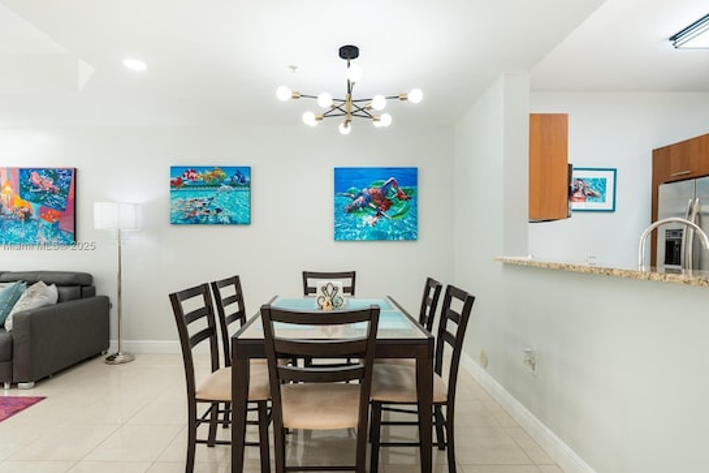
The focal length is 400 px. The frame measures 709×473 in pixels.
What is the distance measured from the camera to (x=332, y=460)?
2.19 m

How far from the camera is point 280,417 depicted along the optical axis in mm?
1665

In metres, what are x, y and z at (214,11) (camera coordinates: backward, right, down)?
(-2.19, -0.77, -1.23)

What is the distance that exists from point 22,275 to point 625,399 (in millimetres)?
5155

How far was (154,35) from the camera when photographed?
2.45m

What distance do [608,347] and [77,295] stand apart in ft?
15.0

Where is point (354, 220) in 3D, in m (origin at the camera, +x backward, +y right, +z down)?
(-4.35, 0.00, -0.17)

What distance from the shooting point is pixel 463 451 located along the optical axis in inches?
91.3

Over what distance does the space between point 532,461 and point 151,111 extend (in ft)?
14.0

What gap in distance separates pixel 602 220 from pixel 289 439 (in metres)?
3.56

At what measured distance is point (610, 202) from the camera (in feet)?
13.1

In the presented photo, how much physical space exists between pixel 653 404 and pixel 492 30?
209 cm

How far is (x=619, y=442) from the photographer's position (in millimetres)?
1733

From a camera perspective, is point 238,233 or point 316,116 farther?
point 238,233

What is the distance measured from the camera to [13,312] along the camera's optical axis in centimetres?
336

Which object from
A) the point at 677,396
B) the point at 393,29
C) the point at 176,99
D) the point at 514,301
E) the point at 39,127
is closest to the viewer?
the point at 677,396

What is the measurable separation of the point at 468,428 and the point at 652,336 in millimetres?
1428

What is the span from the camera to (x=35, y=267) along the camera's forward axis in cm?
430

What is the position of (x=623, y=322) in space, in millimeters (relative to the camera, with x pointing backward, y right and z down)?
(-1734, 1160, 372)

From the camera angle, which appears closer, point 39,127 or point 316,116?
point 316,116

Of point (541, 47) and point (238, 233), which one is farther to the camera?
point (238, 233)

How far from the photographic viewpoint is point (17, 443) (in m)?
2.33

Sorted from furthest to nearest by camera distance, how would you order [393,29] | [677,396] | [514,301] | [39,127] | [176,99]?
1. [39,127]
2. [176,99]
3. [514,301]
4. [393,29]
5. [677,396]
